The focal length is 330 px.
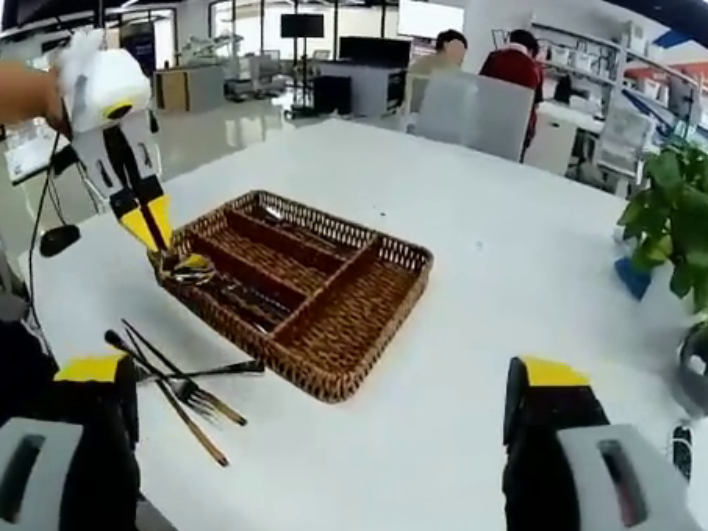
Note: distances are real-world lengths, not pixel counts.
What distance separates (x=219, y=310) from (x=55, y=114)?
27.4cm

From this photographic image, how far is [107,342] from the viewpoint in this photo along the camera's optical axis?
0.329 meters

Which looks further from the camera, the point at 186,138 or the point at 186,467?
the point at 186,138

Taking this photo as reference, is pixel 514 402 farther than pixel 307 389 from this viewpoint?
No

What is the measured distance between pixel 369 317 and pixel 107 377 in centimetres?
36.3

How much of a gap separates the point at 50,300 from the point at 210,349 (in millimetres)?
302

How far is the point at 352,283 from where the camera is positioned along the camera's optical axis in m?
0.466

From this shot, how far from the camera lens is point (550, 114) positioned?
224.0 cm

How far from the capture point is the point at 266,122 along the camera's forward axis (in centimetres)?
406.8

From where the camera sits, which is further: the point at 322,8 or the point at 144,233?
the point at 322,8

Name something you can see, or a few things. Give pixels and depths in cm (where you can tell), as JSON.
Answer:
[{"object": "long white counter", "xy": [455, 320], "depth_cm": 45.8}, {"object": "brown-handled utensil", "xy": [186, 420], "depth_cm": 27.9}, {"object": "brown wicker tray", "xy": [299, 280]}]

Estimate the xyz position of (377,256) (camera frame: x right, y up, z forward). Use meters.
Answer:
(0.037, 0.013, 0.513)

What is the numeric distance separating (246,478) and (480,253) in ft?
1.681

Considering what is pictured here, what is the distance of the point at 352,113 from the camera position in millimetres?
4372

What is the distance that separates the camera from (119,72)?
167mm

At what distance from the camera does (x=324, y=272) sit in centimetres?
47.9

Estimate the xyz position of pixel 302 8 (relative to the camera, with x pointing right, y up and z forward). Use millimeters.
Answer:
(-837, 4691, 4647)

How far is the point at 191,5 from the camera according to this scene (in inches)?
173.76
